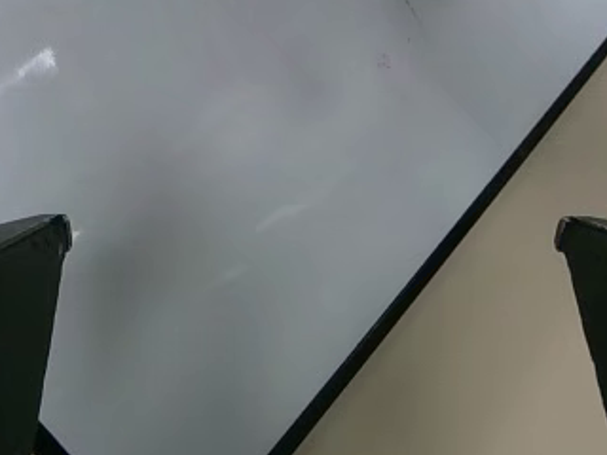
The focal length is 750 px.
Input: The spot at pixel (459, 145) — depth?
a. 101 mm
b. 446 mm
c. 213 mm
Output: c.
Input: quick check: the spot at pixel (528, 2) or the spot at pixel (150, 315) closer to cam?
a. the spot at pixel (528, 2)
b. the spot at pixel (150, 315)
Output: b.
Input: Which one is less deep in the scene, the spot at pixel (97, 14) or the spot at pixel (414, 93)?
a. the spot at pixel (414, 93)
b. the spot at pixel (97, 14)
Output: b.
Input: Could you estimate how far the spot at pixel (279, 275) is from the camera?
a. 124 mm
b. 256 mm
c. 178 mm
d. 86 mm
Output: c.
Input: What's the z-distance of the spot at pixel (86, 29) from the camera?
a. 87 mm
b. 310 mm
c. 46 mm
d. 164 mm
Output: d.
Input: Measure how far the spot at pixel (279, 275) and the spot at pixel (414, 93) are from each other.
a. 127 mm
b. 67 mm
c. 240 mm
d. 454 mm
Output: b.
